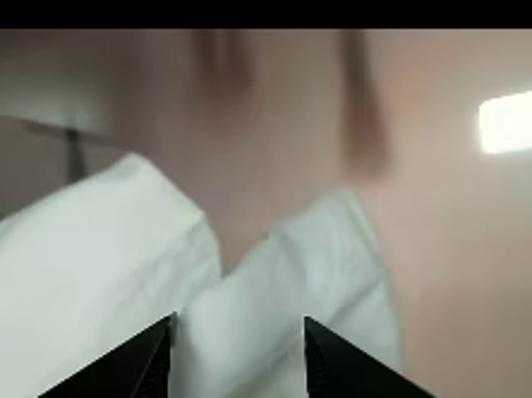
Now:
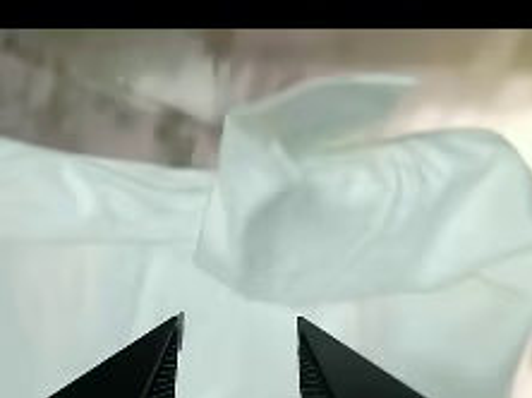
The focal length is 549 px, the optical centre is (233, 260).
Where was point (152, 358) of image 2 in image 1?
on the gripper
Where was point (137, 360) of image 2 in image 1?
on the gripper
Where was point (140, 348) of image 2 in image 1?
on the gripper
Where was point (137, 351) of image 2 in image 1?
on the gripper
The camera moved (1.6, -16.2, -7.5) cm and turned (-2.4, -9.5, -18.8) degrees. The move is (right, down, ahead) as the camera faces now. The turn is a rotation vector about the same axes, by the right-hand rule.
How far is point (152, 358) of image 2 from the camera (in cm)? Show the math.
In image 1: it moves with the camera, so can't triangulate
Depth: about 16.9 cm
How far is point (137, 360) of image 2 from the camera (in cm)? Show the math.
In image 1: it moves with the camera, so can't triangulate
Depth: about 16.3 cm
